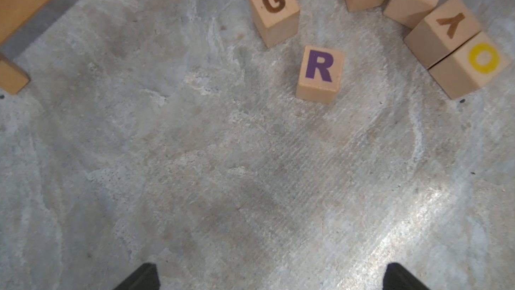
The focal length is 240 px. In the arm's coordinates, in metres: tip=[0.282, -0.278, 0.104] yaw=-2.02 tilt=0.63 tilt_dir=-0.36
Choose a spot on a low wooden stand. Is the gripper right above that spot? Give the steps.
Low wooden stand: pixel (11, 6)
Going straight down, the gripper lands at: (279, 225)
Error right in the picture ≈ -0.176 m
Error up in the picture ≈ 0.139 m
Picture right, in the arm's axes = (cos(yaw), sin(yaw)) = (cos(-2.02), sin(-2.02)) = (-0.434, -0.901)
Picture up, in the arm's axes = (-sin(yaw), cos(yaw)) = (0.901, -0.434)
Move = error right * picture right + error up * picture up = -0.176 * (-0.434, -0.901) + 0.139 * (0.901, -0.434) = (0.202, 0.098) m
Goal = tip + move = (0.282, -0.278) + (0.202, 0.098) = (0.484, -0.180) m
Length of the move = sqrt(0.202^2 + 0.098^2) = 0.225 m
Lined up (within 0.02 m)? 0.225 >= 0.02, so no
